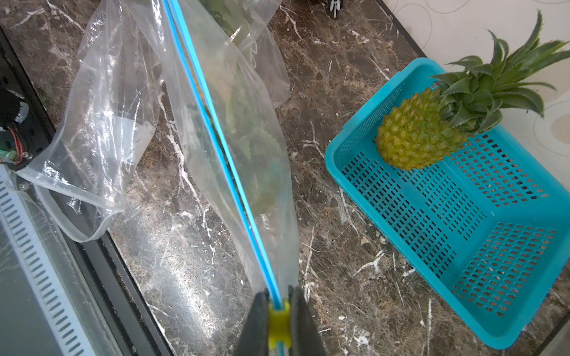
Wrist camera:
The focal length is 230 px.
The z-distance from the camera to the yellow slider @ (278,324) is 8 centimeters.
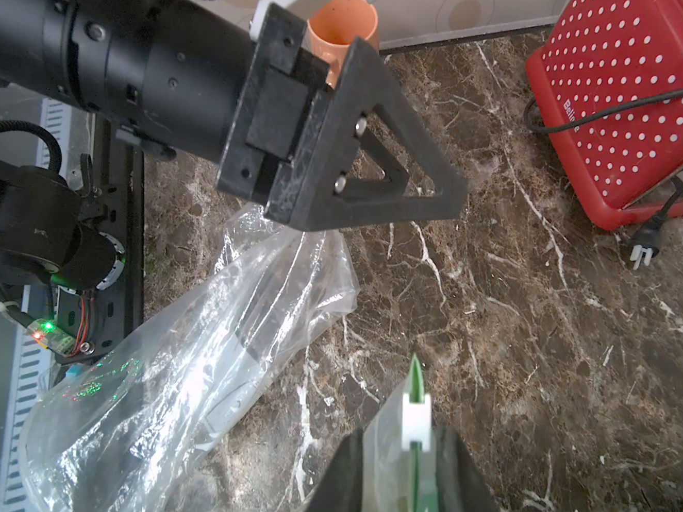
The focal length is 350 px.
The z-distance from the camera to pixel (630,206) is 37 centimeters.
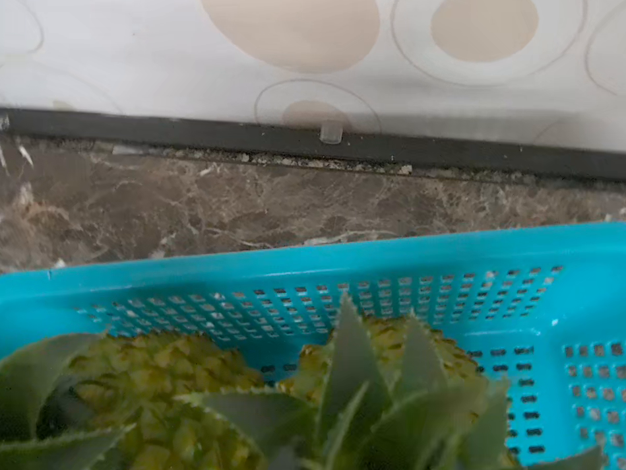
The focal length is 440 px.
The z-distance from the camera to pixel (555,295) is 23 centimeters.
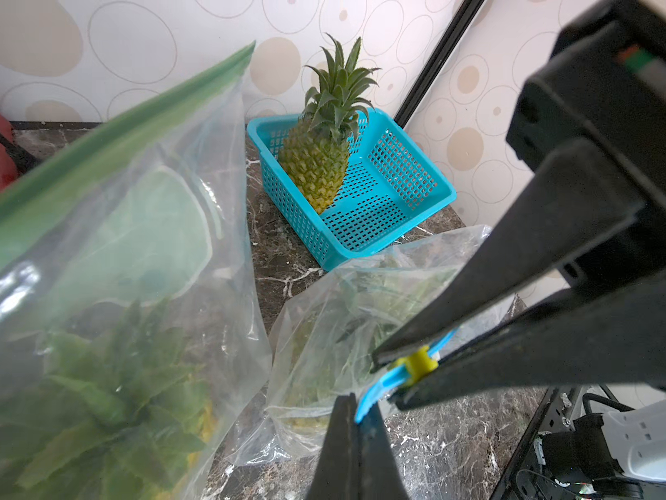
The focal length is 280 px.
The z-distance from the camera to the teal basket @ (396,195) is 65 centimeters.
